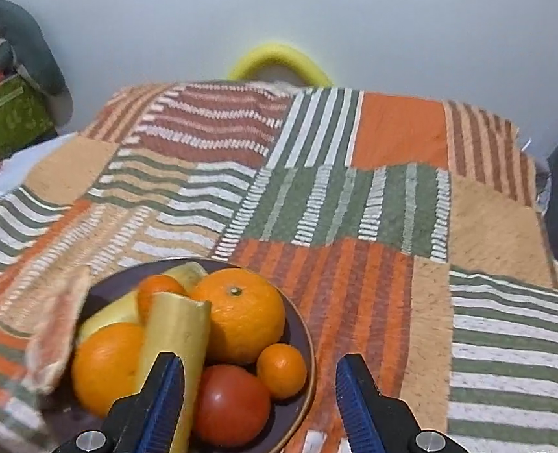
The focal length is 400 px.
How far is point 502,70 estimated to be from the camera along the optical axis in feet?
3.55

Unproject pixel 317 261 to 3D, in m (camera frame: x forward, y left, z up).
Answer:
(0.345, -0.033, -0.030)

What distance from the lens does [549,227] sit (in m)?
1.06

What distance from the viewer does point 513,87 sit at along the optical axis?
1.10 m

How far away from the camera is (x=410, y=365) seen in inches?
9.79

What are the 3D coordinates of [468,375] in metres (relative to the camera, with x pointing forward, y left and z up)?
(0.241, -0.132, -0.099)

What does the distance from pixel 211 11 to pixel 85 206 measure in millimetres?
1028

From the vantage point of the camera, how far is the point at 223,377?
0.687ft

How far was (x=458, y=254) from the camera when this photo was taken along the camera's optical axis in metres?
0.34

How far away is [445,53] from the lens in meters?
1.11

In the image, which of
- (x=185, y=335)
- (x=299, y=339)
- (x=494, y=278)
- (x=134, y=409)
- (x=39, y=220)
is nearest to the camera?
(x=134, y=409)

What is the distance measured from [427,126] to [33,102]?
1555 mm

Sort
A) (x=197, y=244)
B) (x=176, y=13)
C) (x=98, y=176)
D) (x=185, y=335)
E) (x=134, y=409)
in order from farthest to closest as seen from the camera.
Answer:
(x=176, y=13)
(x=98, y=176)
(x=197, y=244)
(x=185, y=335)
(x=134, y=409)

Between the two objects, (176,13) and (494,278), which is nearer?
(494,278)

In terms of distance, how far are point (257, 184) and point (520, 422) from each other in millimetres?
353

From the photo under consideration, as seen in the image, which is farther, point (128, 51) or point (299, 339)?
point (128, 51)

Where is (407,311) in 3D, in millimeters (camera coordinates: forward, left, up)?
(291, -99, -63)

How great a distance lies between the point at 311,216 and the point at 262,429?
228 mm

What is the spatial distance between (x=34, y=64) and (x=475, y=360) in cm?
166.6

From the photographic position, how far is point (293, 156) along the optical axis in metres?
0.48

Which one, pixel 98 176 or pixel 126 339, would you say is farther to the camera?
pixel 98 176

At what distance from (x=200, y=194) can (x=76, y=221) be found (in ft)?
0.47

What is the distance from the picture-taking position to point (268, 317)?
0.25 m
